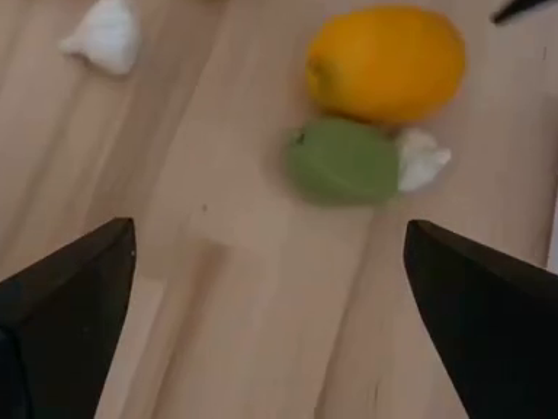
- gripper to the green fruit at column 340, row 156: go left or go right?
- right
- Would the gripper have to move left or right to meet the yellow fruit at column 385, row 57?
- right
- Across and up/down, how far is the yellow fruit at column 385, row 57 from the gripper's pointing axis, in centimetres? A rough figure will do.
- 6 cm right, 3 cm up
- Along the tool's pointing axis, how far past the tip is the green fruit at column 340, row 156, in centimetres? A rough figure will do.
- 10 cm
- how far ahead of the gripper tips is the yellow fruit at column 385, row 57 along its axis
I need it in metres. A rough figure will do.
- 0.12 m
